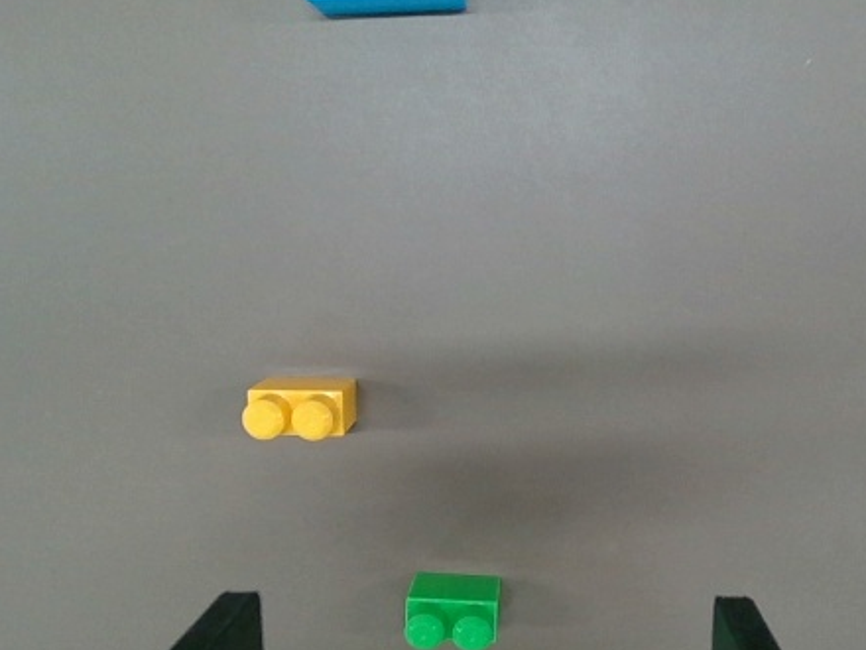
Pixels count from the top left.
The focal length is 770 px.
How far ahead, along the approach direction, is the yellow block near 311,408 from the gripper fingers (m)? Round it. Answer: I'd say 0.31 m.
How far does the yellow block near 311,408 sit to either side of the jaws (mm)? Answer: 133 mm left, more or less.
